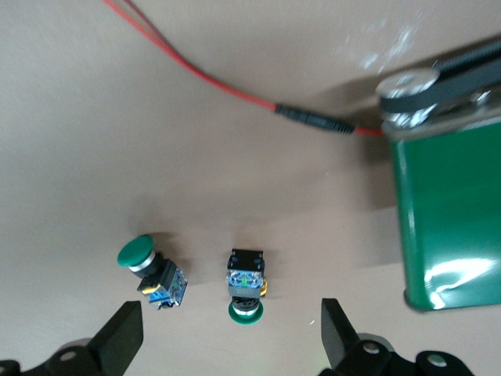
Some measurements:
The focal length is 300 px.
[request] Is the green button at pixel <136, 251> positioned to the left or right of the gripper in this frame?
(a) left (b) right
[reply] a
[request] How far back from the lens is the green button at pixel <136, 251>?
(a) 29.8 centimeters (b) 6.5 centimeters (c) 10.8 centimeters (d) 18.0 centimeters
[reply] a
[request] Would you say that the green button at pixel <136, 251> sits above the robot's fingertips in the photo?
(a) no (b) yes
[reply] b
